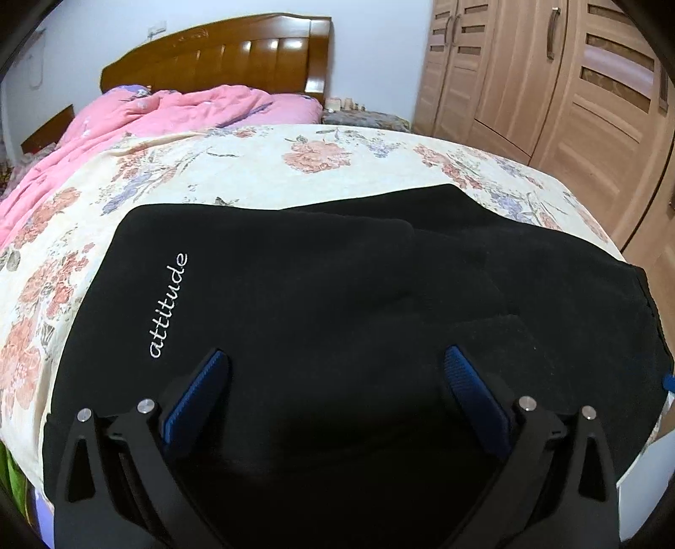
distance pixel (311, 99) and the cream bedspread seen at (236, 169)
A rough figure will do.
121 cm
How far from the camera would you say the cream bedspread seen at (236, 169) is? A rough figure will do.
28 cm
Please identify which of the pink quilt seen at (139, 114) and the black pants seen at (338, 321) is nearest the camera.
the black pants
